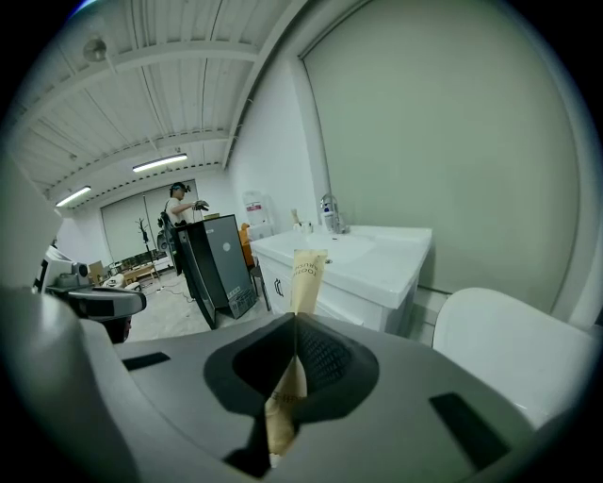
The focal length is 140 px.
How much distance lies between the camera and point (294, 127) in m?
1.03

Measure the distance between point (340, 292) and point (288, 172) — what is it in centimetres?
122.5

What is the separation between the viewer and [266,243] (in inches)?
38.23

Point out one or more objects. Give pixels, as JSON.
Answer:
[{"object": "beige toiletry packet", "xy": [304, 274]}]

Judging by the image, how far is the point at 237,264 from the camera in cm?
141.0

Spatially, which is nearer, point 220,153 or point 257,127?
point 257,127

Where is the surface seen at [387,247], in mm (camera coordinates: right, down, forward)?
(381, 21, 568)

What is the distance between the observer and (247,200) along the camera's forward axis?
182.0 centimetres

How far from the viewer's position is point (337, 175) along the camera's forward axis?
3.405ft

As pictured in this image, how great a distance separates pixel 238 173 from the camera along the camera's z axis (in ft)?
9.17

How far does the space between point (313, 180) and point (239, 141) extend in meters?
2.35

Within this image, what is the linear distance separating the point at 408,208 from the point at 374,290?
25.89 inches

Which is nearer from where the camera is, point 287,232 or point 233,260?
point 287,232

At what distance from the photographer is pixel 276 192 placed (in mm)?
1597

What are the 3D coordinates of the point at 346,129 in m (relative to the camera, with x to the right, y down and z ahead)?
(0.325, -0.809, 0.837)

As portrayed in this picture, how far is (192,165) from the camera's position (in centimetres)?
336.9

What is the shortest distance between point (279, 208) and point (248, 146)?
4.538 ft

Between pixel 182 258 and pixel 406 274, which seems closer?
pixel 406 274
